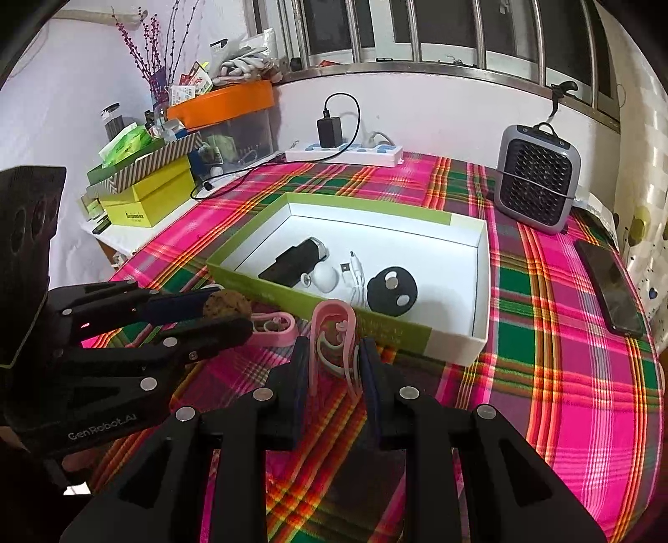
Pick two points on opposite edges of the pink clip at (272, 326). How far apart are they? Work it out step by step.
Real size ≈ 2.6 cm
Edges: (272, 313), (272, 347)
Apparent size = 347 − 313 = 34 px
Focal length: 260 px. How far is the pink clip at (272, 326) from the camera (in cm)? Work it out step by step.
Distance = focal length × real size ÷ apparent size = 260 × 2.6 ÷ 34 = 19.9 cm
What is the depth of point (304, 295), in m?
0.180
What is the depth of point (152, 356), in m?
0.085
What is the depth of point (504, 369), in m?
0.150
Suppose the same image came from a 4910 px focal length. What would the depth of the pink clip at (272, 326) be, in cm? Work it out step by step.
Distance = focal length × real size ÷ apparent size = 4910 × 2.6 ÷ 34 = 375.5 cm
